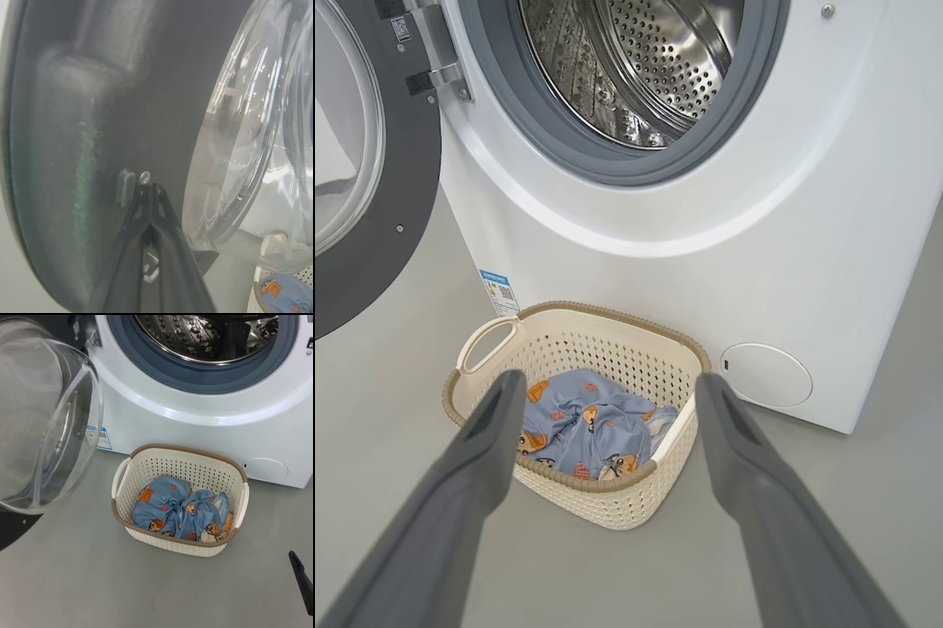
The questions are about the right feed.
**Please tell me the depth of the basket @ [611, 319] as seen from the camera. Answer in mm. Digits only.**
567

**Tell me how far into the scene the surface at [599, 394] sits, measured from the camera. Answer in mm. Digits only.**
576

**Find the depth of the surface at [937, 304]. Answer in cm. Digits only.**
68.6

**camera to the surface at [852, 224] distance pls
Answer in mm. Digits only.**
358

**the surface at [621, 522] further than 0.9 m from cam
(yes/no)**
No.

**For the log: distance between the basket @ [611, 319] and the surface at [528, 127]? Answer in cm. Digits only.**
25.4

